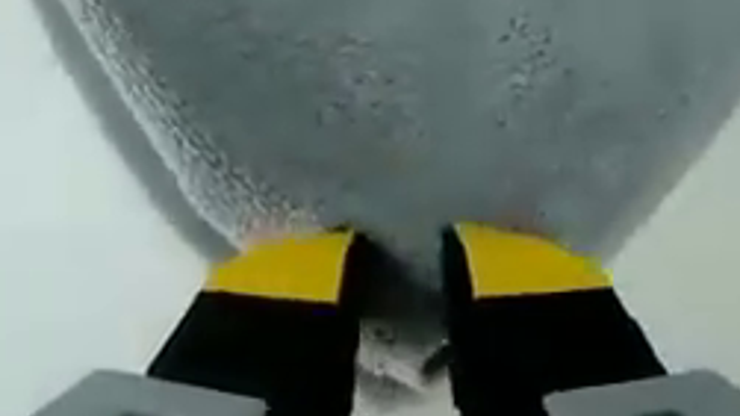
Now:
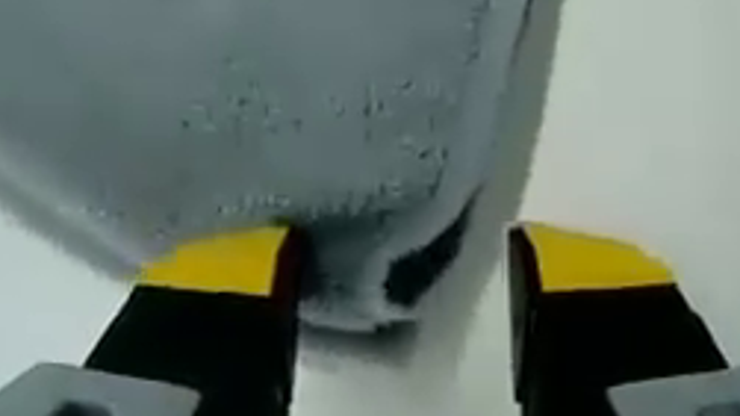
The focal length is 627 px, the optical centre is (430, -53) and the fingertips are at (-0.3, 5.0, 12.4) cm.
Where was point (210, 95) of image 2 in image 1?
[326, 49]
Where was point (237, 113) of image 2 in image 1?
[353, 89]
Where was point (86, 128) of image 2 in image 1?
[193, 27]
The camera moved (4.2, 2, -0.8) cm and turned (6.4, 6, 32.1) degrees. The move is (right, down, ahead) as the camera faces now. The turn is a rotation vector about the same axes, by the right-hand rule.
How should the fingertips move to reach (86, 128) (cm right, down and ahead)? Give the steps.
In image 1: (193, 27)
Lens distortion: too large to triangulate
Estimated depth: about 13.3 cm
Right of the camera: about -8.5 cm
Down from the camera: about 4.5 cm
Offset = (right, down, depth) - fingertips = (-8.5, 4.5, 13.3) - (-0.3, 5.0, 12.4) = (-8.2, -0.5, 0.9) cm
Between the fingers? no
